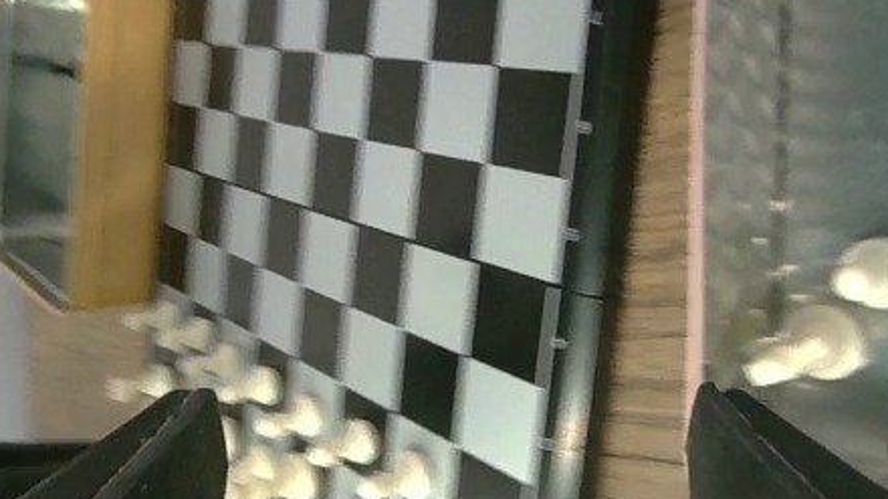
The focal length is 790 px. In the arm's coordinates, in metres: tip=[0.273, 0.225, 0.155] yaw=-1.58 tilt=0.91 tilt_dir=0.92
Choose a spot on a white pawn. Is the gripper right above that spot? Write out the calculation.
White pawn: at (878, 273)
Where the gripper would land: (850, 321)
Error right in the image ≈ 0.006 m
Error up in the image ≈ 0.011 m
Image right, in the arm's axes = (cos(yaw), sin(yaw)) = (cos(-1.58), sin(-1.58)) = (-0.009, -1.000)
Image up, in the arm's axes = (-sin(yaw), cos(yaw)) = (1.000, -0.009)
Move = error right · image right + error up · image up = 0.006 · (-0.009, -1.000) + 0.011 · (1.000, -0.009) = (0.011, -0.006) m
Target = tip + move = (0.273, 0.225) + (0.011, -0.006) = (0.284, 0.219) m
Distance to move = √(0.011² + (-0.006)²) = 0.013 m
Lined up (within 0.02 m)? 0.013 < 0.02, so yes
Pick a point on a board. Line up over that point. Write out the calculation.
Board: at (416, 27)
Where the gripper would land: (850, 321)
Error right in the image ≈ -0.138 m
Error up in the image ≈ 0.089 m
Image right, in the arm's axes = (cos(yaw), sin(yaw)) = (cos(-1.58), sin(-1.58)) = (-0.009, -1.000)
Image up, in the arm's axes = (-sin(yaw), cos(yaw)) = (1.000, -0.009)
Move = error right · image right + error up · image up = -0.138 · (-0.009, -1.000) + 0.089 · (1.000, -0.009) = (0.090, 0.137) m
Target = tip + move = (0.273, 0.225) + (0.090, 0.137) = (0.363, 0.362) m
Distance to move = √(0.090² + 0.137²) = 0.164 m
Lined up before the move (within 0.02 m)? 0.164 ≥ 0.02, so no
